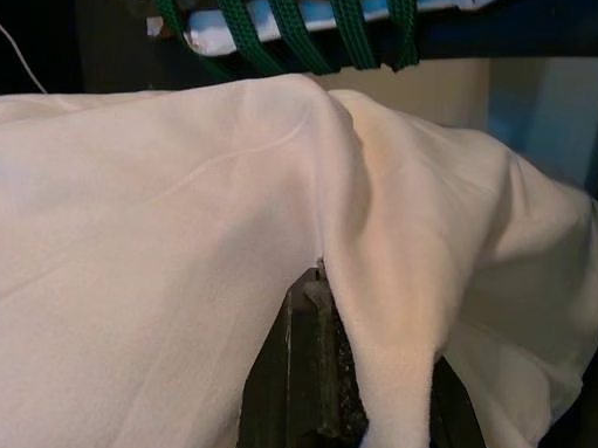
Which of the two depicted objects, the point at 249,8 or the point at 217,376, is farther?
the point at 249,8

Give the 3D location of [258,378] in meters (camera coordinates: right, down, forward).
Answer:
(-0.006, 0.023, 0.071)

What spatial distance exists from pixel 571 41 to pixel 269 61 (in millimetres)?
150

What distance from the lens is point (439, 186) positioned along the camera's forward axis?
0.117 metres

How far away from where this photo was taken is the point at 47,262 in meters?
0.109

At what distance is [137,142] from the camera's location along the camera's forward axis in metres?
0.133

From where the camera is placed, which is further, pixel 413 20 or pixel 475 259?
pixel 413 20

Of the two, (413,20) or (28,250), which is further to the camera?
(413,20)

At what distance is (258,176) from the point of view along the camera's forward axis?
0.123m

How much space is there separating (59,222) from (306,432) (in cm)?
8.8

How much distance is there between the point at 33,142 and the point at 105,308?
0.220 feet

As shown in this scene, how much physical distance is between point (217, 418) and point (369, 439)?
0.091 feet

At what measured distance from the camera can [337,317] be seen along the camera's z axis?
0.262 feet

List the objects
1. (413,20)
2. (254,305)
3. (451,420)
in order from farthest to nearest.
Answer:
1. (413,20)
2. (254,305)
3. (451,420)

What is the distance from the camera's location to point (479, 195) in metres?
0.123

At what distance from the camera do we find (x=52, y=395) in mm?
83

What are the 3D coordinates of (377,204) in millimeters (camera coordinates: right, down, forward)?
(18, -4, 108)

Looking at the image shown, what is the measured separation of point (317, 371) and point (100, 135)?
98 millimetres

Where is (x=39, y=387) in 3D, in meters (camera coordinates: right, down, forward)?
(-0.046, 0.029, 0.084)

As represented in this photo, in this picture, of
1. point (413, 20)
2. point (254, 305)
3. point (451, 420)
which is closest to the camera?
point (451, 420)

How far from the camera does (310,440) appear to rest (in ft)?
0.209

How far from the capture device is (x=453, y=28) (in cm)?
23.0

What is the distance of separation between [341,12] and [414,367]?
0.205 m
